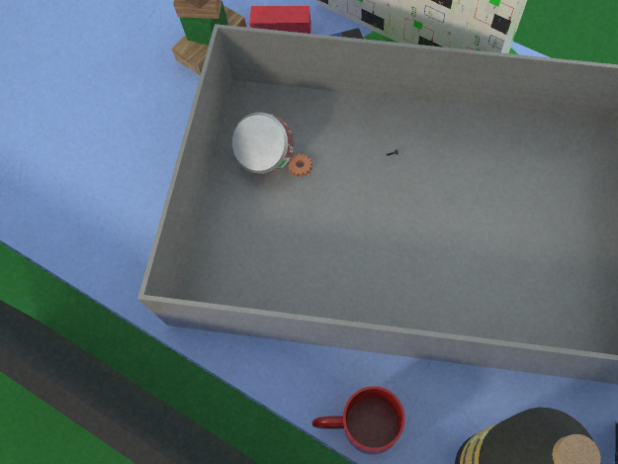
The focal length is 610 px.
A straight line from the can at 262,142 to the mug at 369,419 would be 396mm long.
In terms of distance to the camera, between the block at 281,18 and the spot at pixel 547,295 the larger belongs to the block at 281,18.
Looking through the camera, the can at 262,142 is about 851mm away.
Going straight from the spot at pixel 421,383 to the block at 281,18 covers 592mm.
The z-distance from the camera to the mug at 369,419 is 743mm.
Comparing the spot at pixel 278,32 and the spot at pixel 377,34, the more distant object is the spot at pixel 377,34.
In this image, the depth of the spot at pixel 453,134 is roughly 896mm.
